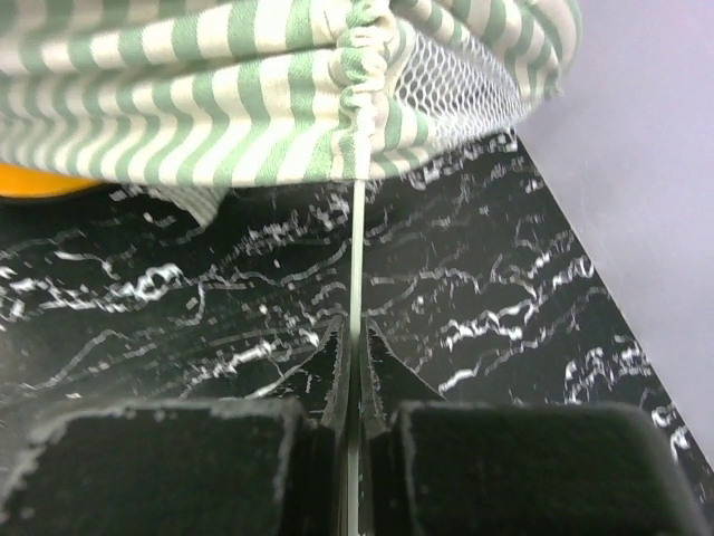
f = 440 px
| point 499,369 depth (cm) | 50 |
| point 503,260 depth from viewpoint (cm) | 55 |
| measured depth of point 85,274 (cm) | 37 |
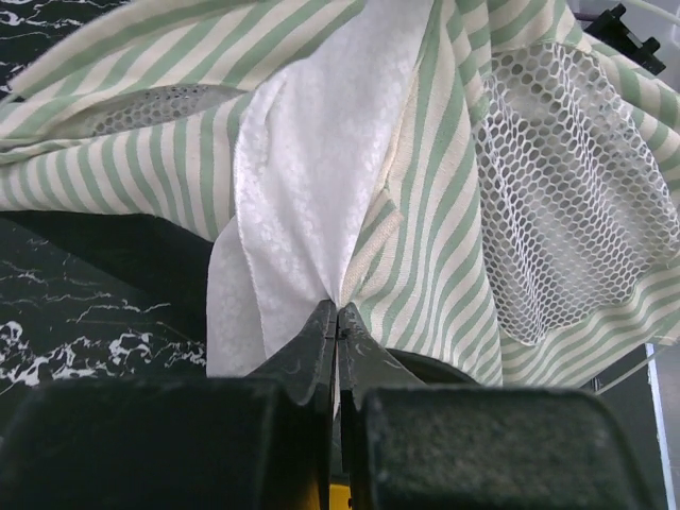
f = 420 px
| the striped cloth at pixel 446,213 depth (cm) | 17 |
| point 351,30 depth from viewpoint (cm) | 16 |
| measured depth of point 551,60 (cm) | 18 |
